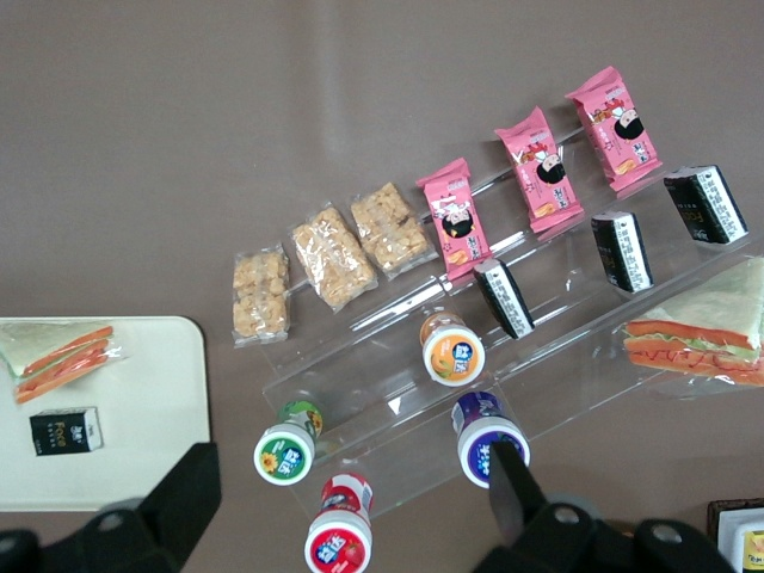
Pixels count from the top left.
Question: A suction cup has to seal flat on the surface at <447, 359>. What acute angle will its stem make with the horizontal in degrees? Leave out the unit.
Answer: 88

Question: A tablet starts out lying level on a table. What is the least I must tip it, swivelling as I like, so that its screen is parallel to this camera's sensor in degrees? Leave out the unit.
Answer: 7

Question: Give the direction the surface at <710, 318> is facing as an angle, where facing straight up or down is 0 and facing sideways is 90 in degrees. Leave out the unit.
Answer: 77

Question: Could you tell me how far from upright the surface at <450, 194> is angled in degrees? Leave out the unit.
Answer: 88

